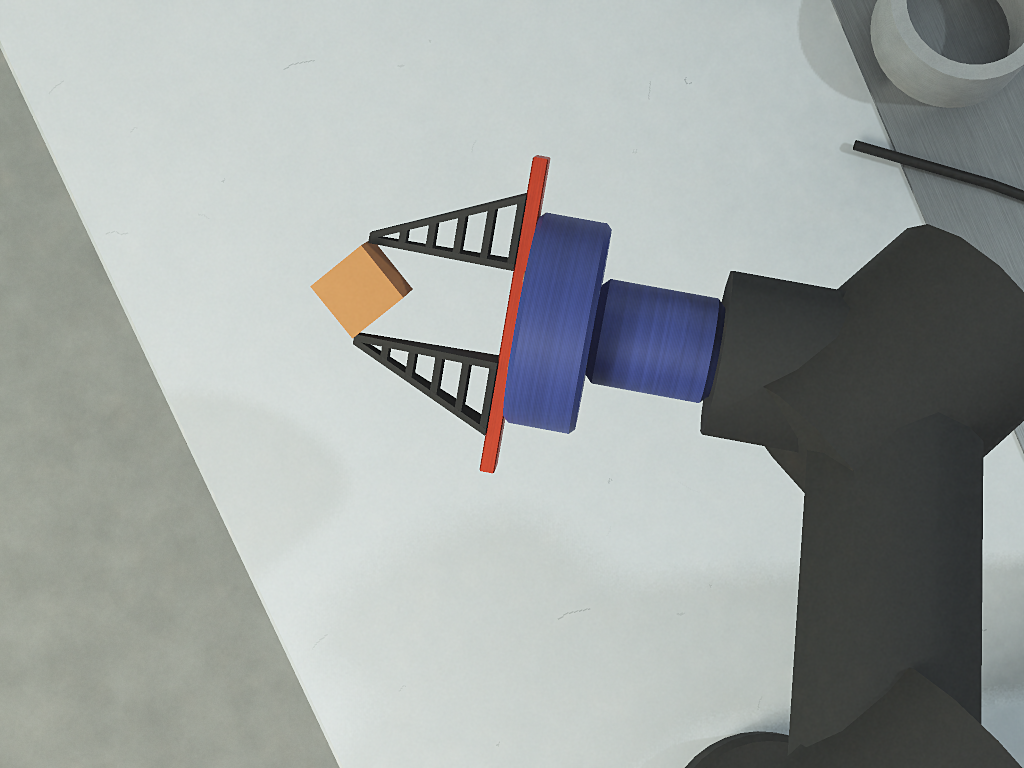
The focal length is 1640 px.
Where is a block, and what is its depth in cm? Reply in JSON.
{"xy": [361, 288], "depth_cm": 63.0}
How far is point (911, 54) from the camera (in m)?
0.94
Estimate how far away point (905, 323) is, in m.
0.60
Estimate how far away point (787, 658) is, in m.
0.93
